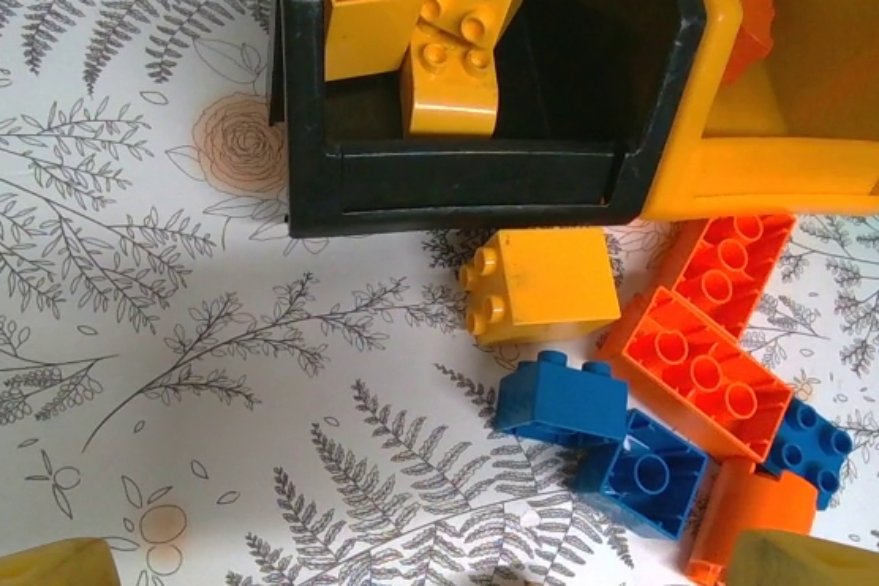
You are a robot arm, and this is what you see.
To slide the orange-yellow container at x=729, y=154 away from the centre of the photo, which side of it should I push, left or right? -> Left
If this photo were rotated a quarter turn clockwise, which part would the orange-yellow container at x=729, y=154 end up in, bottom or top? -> Bottom
